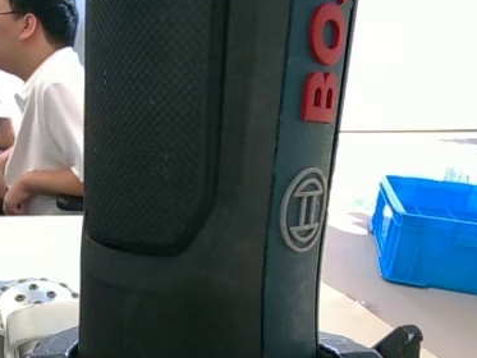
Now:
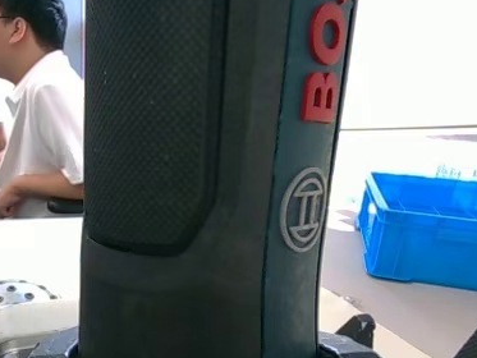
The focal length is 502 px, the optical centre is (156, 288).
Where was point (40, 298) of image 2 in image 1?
[62, 297]
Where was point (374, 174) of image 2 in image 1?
[389, 177]
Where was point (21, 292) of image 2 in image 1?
[42, 290]
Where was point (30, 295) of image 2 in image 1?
[51, 294]
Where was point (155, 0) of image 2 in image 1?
on the gripper
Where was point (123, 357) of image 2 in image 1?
on the gripper
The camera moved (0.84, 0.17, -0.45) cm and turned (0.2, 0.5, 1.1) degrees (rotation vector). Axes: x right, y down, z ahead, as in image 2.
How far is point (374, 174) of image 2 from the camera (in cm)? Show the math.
Match in image 1: (389, 177)
Lens distortion: small
With the camera's turn undone = (389, 177) rotated by (-0.2, -0.5, -1.1) degrees = (381, 175)
Disparity in x = 381 - 374 = 7 px, too small to triangulate
Estimated depth ≈ 76.5 cm
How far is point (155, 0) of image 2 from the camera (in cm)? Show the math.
Match in image 1: it moves with the camera, so can't triangulate
Estimated depth ≈ 5.7 cm
